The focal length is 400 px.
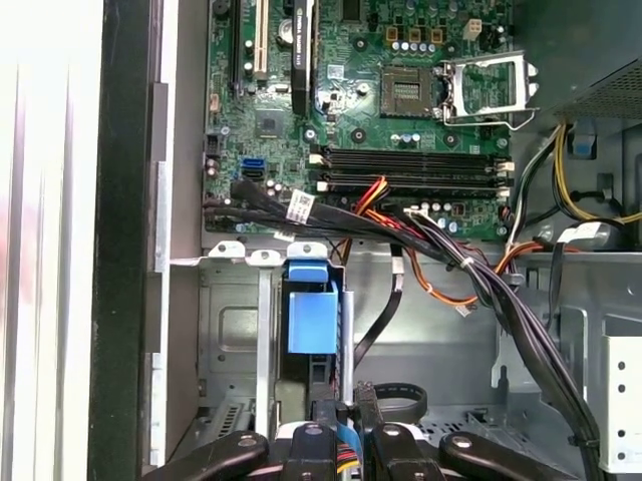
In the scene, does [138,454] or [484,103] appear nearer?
[138,454]

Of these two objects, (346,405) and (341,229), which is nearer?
(346,405)

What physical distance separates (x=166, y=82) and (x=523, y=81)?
266mm

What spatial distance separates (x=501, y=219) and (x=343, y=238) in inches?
5.60

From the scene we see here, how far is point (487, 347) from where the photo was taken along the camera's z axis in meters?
0.337

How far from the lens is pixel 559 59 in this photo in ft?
0.900

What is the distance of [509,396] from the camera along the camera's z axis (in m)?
0.320

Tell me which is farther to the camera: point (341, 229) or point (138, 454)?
point (341, 229)

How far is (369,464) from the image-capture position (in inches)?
4.46

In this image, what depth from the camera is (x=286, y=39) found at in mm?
306

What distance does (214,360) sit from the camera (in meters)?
0.317

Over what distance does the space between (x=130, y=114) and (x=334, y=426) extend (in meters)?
0.135

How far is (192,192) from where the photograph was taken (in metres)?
0.282

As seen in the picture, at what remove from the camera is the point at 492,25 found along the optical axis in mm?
321

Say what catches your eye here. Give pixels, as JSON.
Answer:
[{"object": "looped black cable", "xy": [393, 403]}]

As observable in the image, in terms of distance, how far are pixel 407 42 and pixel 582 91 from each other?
0.440ft

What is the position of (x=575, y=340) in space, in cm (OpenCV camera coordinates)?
(15.8, 5.9, 24.3)

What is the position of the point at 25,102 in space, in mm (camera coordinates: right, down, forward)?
(-237, -115, 318)
